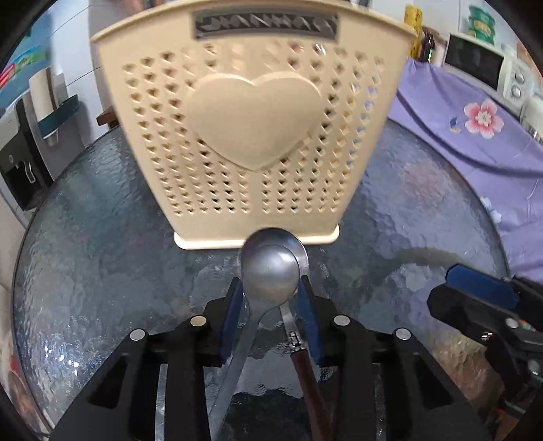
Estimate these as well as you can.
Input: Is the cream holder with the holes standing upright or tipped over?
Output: It's standing upright.
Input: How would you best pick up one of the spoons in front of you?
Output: I'd close my fingers gently around its handle and lift it slowly so that it doesn't slip or knock the other spoon.
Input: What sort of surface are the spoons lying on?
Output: A dark, shiny tabletop
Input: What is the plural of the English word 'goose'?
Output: Geese
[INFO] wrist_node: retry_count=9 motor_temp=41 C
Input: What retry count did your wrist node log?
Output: 9
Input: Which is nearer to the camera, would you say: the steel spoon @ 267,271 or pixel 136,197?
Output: The steel spoon @ 267,271
